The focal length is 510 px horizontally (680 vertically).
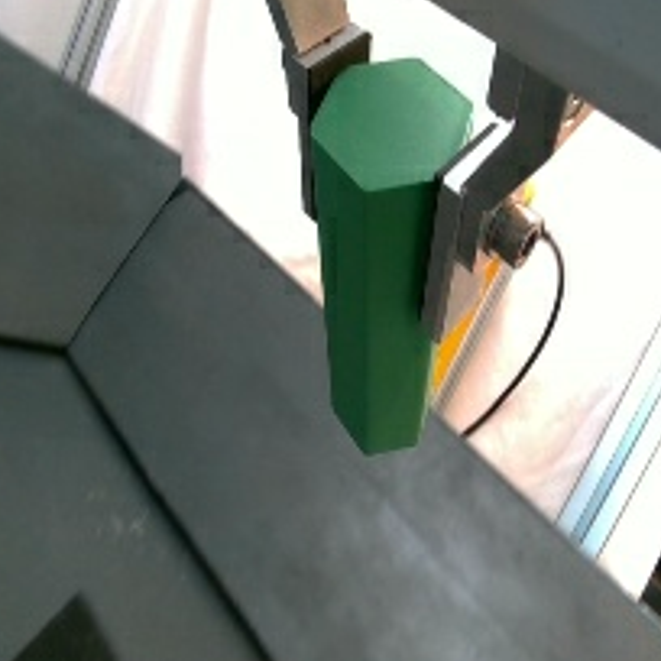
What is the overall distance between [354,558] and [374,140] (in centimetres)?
28.9

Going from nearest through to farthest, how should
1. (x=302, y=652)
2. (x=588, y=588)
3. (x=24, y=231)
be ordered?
(x=302, y=652), (x=588, y=588), (x=24, y=231)

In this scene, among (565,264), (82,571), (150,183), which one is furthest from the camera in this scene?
(150,183)

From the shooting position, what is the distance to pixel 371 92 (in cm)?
13.0

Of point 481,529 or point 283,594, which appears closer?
point 283,594

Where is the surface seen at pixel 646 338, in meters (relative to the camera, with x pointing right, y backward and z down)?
(0.288, -0.448, 0.005)

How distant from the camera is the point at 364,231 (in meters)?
0.119

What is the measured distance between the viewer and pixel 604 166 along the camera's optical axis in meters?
0.493

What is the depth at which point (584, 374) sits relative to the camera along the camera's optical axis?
0.468 metres

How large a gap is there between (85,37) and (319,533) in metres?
0.807

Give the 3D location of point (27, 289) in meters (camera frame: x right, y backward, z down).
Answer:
(-0.264, -0.453, -0.026)

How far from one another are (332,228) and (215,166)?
621 mm

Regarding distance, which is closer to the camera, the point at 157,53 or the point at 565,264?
the point at 565,264

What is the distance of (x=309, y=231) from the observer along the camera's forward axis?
2.062ft

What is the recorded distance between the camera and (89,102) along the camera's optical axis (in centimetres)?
53.1

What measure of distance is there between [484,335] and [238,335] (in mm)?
251

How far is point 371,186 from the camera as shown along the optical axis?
11.3 cm

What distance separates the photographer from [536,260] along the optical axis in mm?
515

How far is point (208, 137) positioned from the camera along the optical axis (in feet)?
2.399

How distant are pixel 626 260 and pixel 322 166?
1.459ft

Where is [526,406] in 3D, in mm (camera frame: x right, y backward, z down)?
(193, -489, 56)

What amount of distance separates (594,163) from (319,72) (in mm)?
460

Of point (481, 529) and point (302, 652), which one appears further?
point (481, 529)
